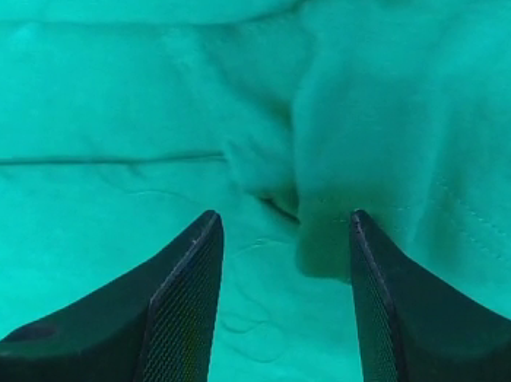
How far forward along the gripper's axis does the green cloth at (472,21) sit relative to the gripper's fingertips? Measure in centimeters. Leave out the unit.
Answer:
3.1
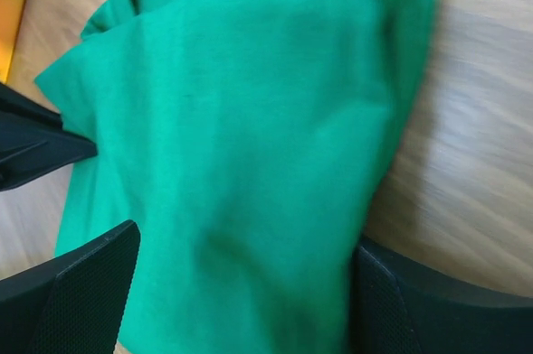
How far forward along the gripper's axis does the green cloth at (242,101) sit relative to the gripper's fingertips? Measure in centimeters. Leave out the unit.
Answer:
4.0
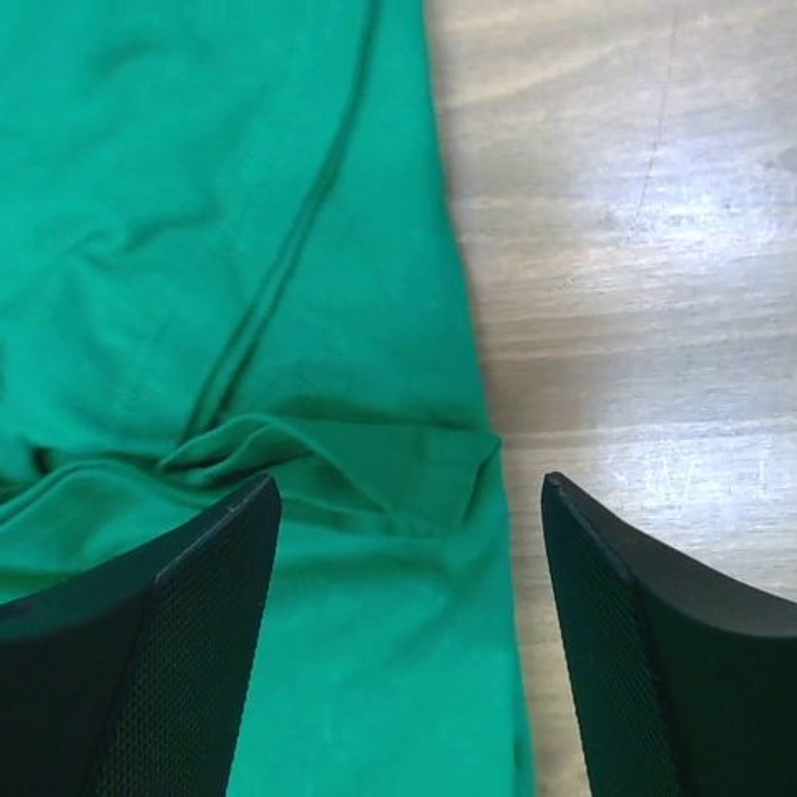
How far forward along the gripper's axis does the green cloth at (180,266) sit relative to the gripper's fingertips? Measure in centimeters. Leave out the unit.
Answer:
8.4
